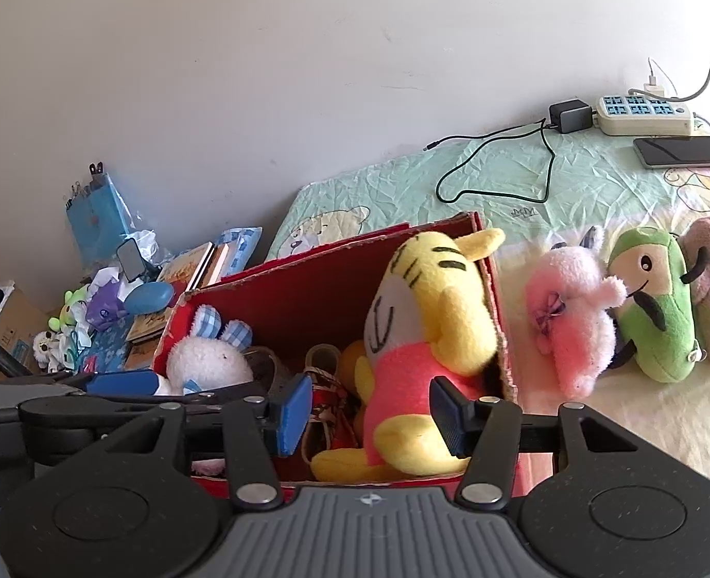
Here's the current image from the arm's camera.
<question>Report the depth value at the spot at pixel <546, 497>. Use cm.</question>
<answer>It's about 5.2 centimetres away.</answer>
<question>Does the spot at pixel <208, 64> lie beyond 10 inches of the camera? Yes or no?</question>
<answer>yes</answer>
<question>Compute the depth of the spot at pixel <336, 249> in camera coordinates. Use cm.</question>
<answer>Depth: 31.2 centimetres.</answer>
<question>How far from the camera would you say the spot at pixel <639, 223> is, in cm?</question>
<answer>Estimated at 34.7 centimetres.</answer>
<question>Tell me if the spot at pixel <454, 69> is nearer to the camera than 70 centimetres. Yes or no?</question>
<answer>yes</answer>
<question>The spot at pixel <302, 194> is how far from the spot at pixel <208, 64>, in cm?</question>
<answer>Approximately 31.8 centimetres.</answer>
